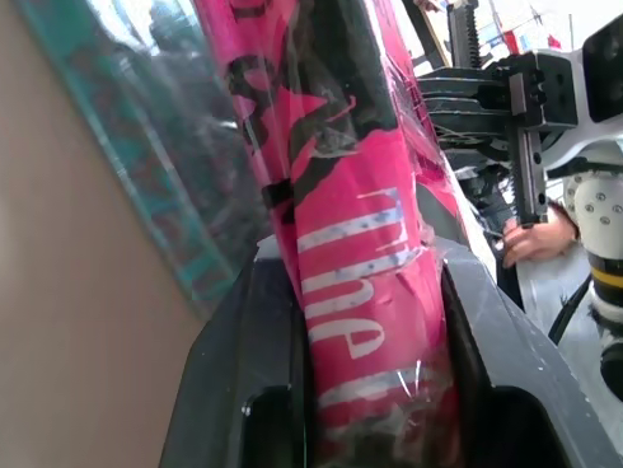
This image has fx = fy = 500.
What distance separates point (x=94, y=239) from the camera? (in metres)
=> The camera sees point (x=94, y=239) at a depth of 0.134 m.
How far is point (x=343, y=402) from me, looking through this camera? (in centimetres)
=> The estimated depth of point (x=343, y=402) from the camera is 6.3 cm.
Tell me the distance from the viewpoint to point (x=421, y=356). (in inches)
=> The camera is separated from point (x=421, y=356) by 2.5 in.
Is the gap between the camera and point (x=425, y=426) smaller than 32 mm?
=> No
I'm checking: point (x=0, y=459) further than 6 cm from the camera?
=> Yes
